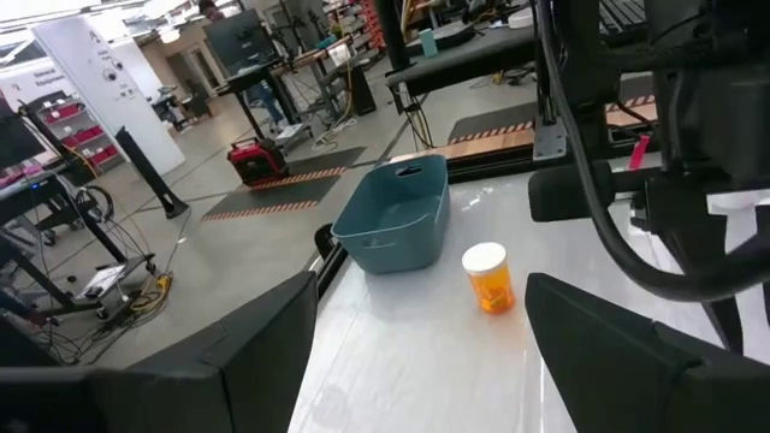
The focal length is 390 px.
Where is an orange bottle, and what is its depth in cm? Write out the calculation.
Location: (489, 279)
Edges: (481, 243), (494, 313)
Span in pixels = √((494 − 481)² + (313 − 243)²) = 71 px
True span ≈ 7.6 cm
Distance = focal length × true span ÷ span in pixels = 390 × 7.6 ÷ 71 = 41.7 cm
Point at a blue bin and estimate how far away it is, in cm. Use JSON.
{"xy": [394, 217], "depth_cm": 65.7}
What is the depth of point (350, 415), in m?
0.381
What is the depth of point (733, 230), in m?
0.394
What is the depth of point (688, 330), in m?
0.328
